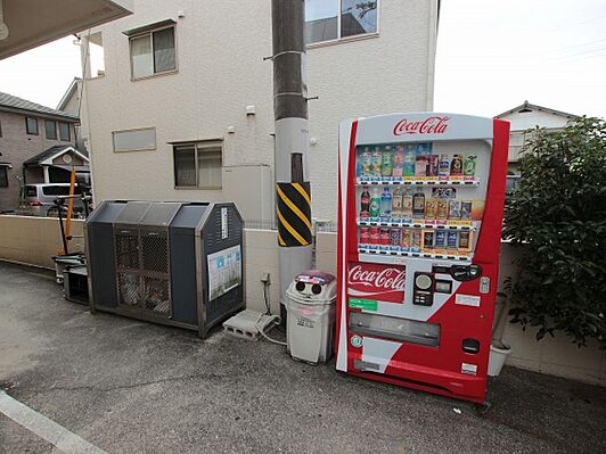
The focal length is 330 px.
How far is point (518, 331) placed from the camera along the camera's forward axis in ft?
9.34

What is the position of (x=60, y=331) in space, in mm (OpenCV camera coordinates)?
(-2594, 1122, 3390)

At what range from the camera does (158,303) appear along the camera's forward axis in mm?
3439

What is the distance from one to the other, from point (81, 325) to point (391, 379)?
3.27m

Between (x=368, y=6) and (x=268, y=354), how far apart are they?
598 centimetres

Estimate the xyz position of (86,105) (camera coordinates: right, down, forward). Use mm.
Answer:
(-5730, -3213, 8381)

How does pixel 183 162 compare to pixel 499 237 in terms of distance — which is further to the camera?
pixel 183 162

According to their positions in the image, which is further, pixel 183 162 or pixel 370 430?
pixel 183 162

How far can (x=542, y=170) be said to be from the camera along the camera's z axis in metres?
2.58

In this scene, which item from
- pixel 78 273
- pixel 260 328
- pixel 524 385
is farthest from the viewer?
pixel 78 273

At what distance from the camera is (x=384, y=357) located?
2.52 meters

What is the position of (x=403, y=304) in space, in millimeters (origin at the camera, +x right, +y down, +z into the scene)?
(743, 575, 2469)

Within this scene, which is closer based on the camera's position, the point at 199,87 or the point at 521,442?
the point at 521,442

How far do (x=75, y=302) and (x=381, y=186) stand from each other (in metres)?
4.17

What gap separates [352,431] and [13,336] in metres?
3.56

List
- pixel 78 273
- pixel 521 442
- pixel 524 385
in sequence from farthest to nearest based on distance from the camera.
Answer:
pixel 78 273 → pixel 524 385 → pixel 521 442

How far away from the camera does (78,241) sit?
526cm

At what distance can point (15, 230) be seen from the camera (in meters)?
5.96

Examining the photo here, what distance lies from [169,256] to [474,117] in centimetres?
288

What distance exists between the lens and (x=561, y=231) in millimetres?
2307

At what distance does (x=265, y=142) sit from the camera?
672 centimetres

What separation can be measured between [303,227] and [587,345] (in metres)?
2.44

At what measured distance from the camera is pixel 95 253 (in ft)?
11.9
